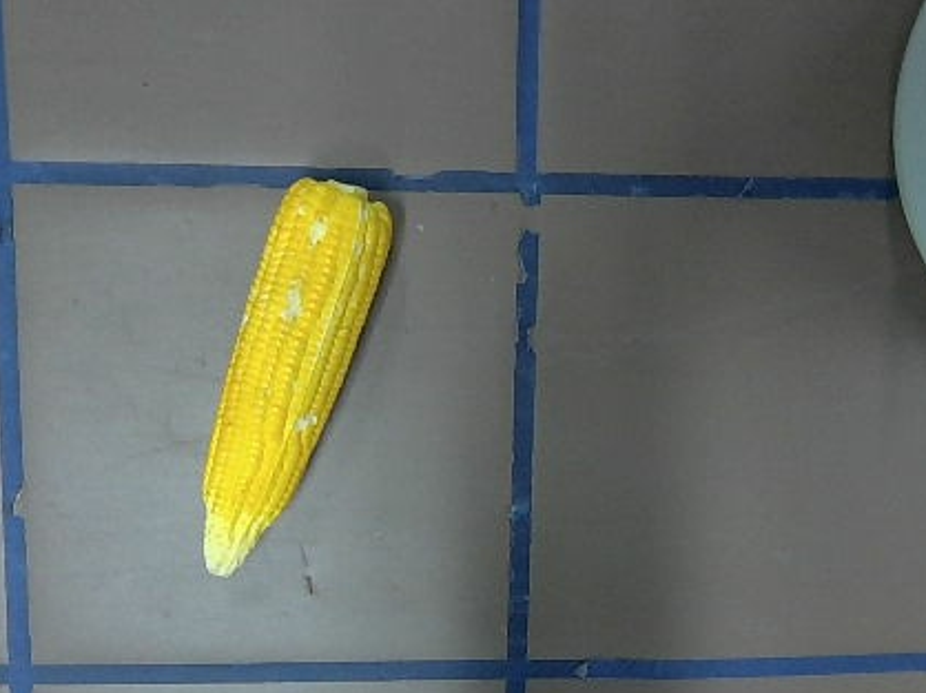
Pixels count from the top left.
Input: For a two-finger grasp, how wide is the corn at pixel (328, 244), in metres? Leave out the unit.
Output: 0.048
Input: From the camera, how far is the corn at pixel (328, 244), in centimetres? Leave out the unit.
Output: 43.8
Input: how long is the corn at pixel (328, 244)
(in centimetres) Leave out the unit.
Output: 18.5
